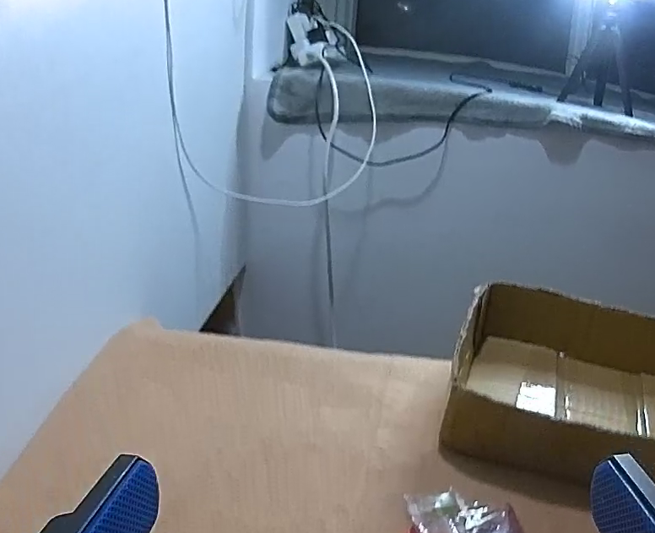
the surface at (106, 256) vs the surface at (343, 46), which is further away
The surface at (343, 46) lies farther out.
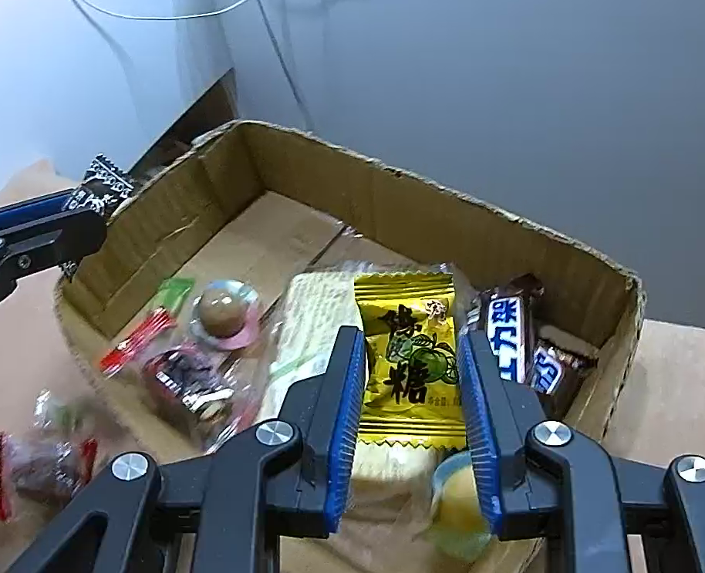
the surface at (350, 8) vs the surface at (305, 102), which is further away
The surface at (305, 102) lies farther out.
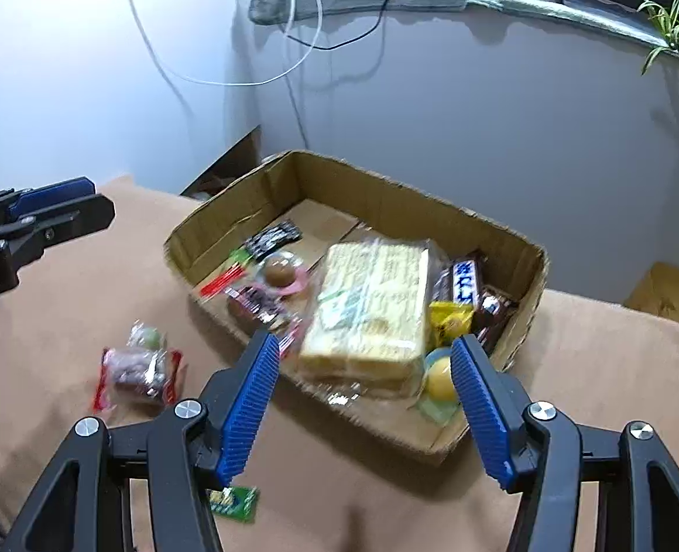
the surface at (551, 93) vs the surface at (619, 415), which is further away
The surface at (551, 93) lies farther out.
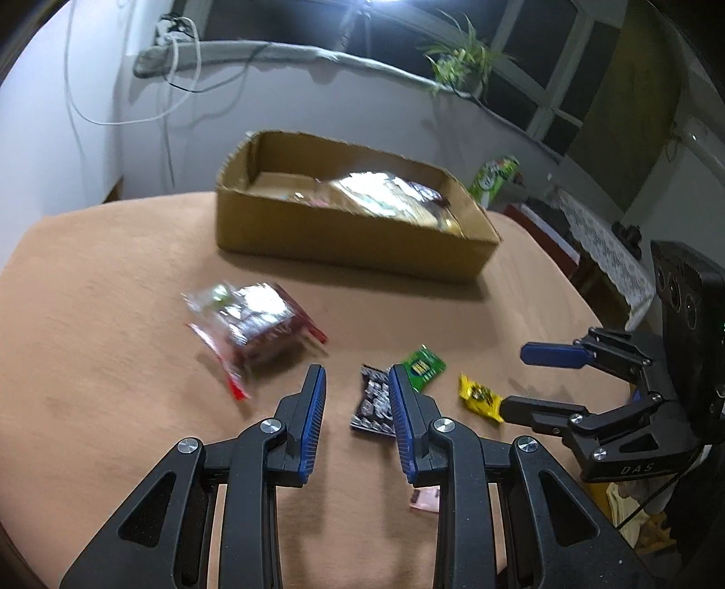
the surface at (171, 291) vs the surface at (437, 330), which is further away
The surface at (437, 330) lies farther out.
